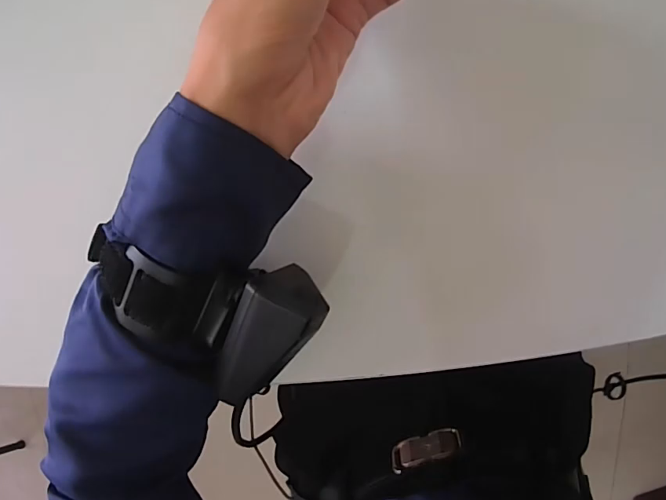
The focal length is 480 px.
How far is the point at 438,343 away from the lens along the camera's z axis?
254mm

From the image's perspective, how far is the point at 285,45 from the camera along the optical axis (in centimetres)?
16.4

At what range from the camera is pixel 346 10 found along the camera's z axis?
0.21 m

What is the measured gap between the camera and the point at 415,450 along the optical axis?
1.277ft

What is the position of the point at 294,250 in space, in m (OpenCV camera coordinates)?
(-0.020, 0.000, 0.256)

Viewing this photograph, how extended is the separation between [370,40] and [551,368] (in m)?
0.36

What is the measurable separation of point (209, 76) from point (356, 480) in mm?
366

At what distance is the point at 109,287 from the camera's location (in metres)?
0.19

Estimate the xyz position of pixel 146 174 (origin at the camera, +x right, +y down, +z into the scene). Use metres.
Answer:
(-0.073, -0.030, 0.178)

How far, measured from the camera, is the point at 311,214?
254 millimetres

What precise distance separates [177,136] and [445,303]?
159 millimetres

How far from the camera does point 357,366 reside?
26.1cm

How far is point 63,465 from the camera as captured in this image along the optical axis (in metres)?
0.20

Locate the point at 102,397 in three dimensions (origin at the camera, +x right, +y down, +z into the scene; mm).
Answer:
(-107, 67, 197)

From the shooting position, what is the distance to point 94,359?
0.647 feet
